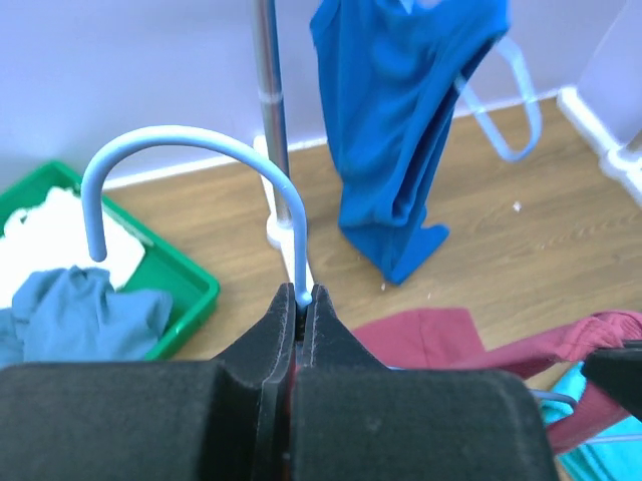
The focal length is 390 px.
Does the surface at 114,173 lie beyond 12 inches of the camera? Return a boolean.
True
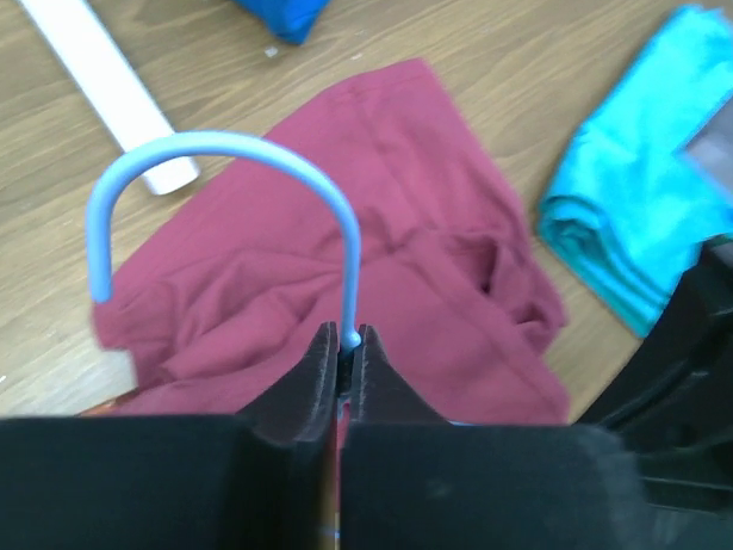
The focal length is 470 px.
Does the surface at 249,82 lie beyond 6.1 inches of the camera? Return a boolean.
True
